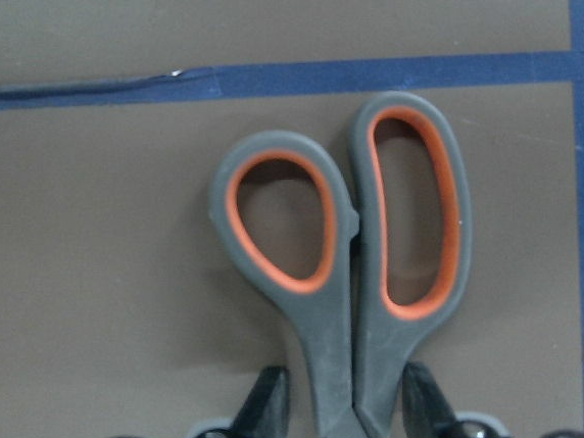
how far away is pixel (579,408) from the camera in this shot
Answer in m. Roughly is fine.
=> The depth at pixel (579,408) is 0.16 m.
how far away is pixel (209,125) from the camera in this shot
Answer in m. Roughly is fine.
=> The depth at pixel (209,125) is 0.15 m.
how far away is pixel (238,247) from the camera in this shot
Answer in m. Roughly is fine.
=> The depth at pixel (238,247) is 0.14 m.
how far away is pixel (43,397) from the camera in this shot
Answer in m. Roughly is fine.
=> The depth at pixel (43,397) is 0.15 m.
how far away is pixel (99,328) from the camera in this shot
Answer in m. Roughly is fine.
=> The depth at pixel (99,328) is 0.15 m.
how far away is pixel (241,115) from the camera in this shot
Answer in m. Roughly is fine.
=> The depth at pixel (241,115) is 0.15 m.
